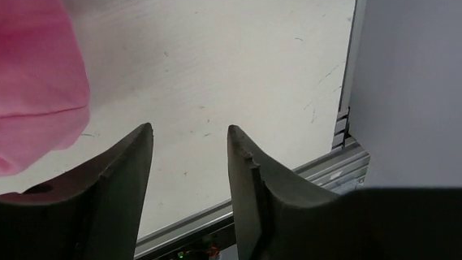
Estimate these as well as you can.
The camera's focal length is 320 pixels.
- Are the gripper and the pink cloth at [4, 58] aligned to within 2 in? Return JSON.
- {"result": false}
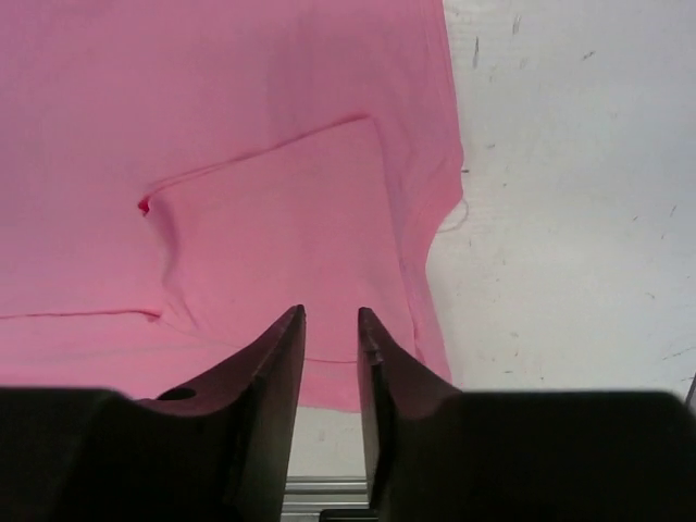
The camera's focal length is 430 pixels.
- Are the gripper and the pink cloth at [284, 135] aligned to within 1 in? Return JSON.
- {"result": false}
